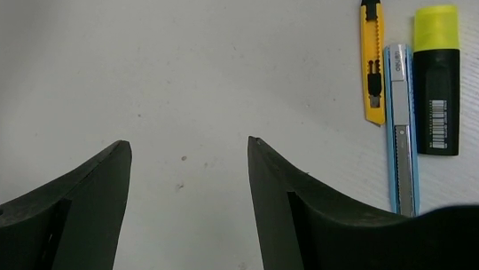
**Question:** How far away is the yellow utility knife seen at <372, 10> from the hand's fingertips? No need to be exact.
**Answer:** roughly 8 in

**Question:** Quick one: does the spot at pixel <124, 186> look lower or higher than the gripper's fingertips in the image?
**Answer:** lower

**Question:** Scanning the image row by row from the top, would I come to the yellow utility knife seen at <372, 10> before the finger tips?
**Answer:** yes

